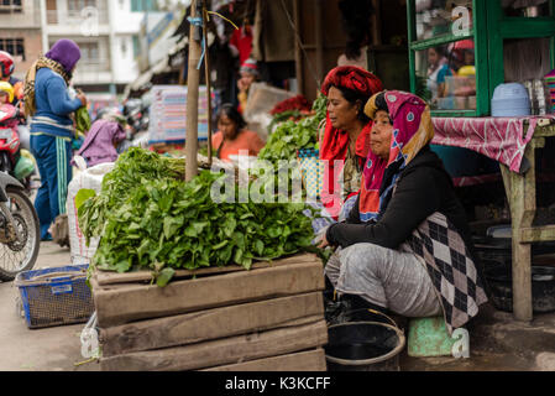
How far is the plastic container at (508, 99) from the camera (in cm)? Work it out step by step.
Edges: (490, 100), (530, 100)
Real span ≈ 22.5 cm
Span in the image = 530 − 490 = 40 px
Focal length ≈ 630 px
Distance from the camera = focal length × real span / span in the image = 630 × 22.5 / 40 = 354.4 cm
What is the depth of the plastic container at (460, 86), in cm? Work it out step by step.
Edges: (445, 86), (476, 86)
Real span ≈ 20.5 cm
Span in the image = 476 − 445 = 31 px
Distance from the camera = focal length × real span / span in the image = 630 × 20.5 / 31 = 416.6 cm
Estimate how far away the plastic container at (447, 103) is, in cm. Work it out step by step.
Edges: (437, 102), (454, 102)
Real span ≈ 11.8 cm
Span in the image = 454 − 437 = 17 px
Distance from the camera = focal length × real span / span in the image = 630 × 11.8 / 17 = 437.3 cm
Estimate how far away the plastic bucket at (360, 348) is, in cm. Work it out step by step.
Edges: (325, 345), (405, 345)
Real span ≈ 36.8 cm
Span in the image = 405 − 325 = 80 px
Distance from the camera = focal length × real span / span in the image = 630 × 36.8 / 80 = 289.8 cm
